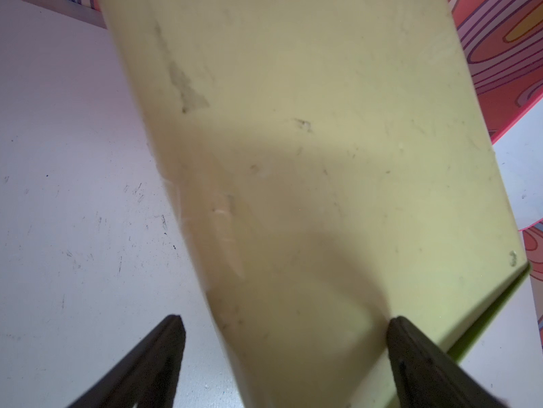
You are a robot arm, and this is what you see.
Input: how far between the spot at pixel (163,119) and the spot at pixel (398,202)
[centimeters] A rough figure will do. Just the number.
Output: 10
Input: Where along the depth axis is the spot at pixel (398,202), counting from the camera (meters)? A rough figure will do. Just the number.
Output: 0.10
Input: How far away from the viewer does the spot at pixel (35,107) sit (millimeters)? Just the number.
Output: 255
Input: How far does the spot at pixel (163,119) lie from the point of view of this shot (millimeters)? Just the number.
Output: 76
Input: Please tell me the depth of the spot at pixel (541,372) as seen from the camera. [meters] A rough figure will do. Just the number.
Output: 0.46
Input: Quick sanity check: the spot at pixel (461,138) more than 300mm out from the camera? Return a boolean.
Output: false
